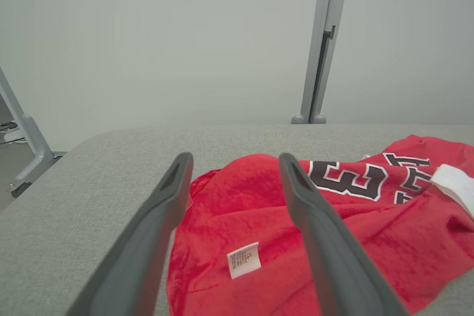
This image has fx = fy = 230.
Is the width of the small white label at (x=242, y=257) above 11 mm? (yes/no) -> yes
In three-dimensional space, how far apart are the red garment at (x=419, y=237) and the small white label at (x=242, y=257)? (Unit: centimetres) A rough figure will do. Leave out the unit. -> 15
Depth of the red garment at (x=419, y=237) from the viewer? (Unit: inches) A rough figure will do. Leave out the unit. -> 7
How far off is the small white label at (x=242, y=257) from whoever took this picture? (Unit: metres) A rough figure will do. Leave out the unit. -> 0.18
